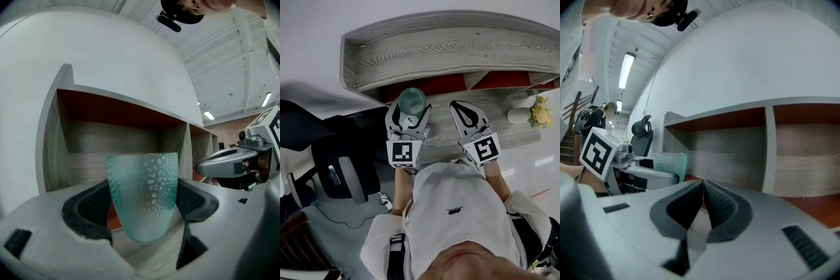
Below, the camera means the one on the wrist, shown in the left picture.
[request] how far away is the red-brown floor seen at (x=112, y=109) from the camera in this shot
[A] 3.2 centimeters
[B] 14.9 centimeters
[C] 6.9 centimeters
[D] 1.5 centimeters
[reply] [B] 14.9 centimeters
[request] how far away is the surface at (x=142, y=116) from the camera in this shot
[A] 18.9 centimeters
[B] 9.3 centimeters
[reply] [A] 18.9 centimeters
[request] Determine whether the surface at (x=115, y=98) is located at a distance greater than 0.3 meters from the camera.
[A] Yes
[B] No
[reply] [B] No
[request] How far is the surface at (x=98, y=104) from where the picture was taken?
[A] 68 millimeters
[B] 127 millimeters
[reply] [B] 127 millimeters
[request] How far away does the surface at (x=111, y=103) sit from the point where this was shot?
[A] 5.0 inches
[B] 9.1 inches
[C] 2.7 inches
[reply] [A] 5.0 inches
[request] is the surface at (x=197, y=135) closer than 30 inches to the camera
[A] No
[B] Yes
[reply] [B] Yes
